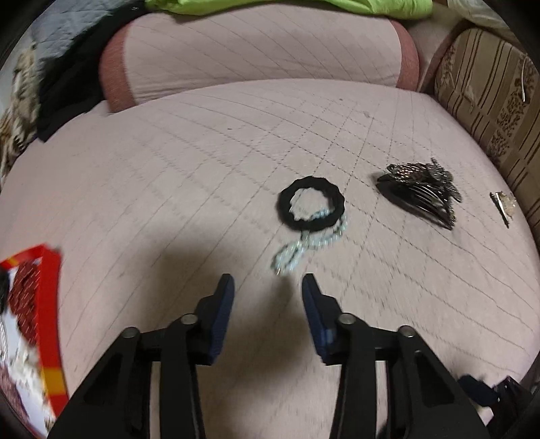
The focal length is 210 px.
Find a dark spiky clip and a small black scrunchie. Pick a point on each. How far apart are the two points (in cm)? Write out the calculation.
Dark spiky clip: at (422, 189), depth ≈ 15.2 cm
Small black scrunchie: at (330, 191), depth ≈ 17.7 cm
Difference across the image ≈ 8.8 cm
Depth difference = 17.7 − 15.2 = 2.5 cm
Distance = √(difference across the image² + depth difference²) = √(8.8² + 2.5²) = 9.1 cm
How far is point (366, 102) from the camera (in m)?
0.282
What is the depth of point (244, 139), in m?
0.219
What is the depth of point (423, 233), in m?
0.163
